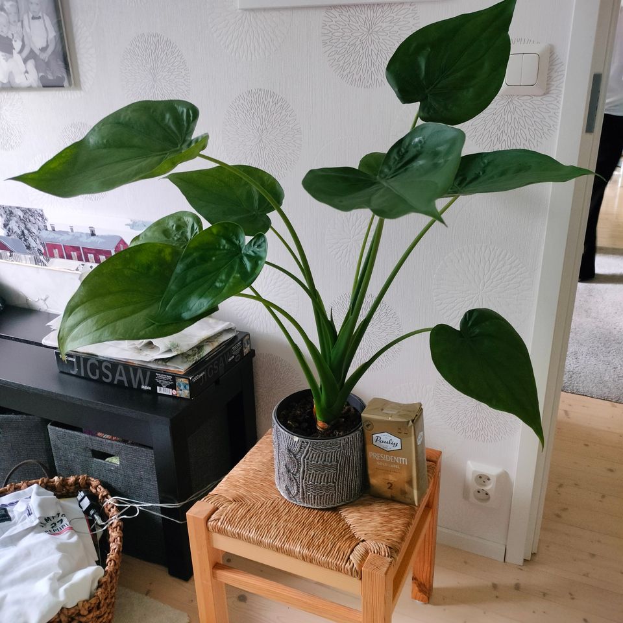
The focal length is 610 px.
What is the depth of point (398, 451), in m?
1.097
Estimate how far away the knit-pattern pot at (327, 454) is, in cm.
109.9
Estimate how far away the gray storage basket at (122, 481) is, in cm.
145.9
